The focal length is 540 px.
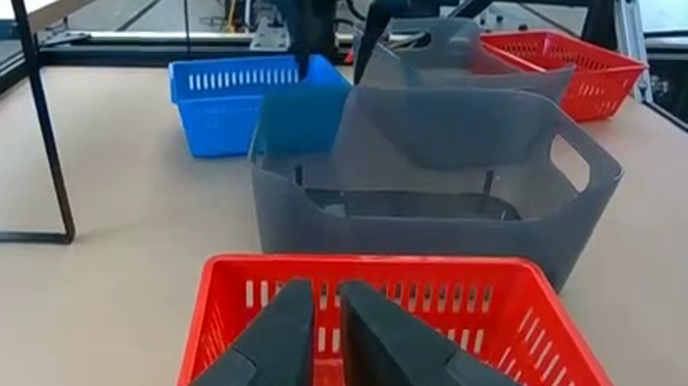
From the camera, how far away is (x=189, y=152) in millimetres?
491

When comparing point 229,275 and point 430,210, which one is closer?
point 229,275

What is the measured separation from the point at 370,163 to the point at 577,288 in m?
0.164

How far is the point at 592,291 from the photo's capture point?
35.9 cm

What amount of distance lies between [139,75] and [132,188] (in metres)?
0.301

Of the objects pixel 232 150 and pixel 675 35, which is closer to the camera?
pixel 232 150

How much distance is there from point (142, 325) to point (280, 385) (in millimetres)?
263

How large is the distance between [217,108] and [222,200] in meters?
0.089

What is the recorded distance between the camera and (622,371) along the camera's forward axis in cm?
30.0

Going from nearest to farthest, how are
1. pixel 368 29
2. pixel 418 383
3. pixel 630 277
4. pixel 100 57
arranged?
pixel 418 383
pixel 630 277
pixel 368 29
pixel 100 57

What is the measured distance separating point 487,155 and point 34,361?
0.333 m

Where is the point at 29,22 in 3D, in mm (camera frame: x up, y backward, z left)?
(93, -276, 171)

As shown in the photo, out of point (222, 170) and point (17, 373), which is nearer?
point (17, 373)

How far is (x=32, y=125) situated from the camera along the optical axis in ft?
1.716

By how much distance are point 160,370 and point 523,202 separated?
0.285 metres

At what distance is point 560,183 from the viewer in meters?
0.390

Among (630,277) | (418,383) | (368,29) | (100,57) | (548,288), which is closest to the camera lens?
(418,383)

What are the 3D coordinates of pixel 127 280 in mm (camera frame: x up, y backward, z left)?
(-56, -329, 139)

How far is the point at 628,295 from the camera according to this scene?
1.174 ft

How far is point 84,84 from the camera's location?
64.0 cm

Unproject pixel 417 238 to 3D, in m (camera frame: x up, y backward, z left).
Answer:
(-0.025, -0.296, -0.038)

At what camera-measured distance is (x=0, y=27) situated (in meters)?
0.271

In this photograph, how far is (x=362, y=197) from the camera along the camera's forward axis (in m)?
0.431
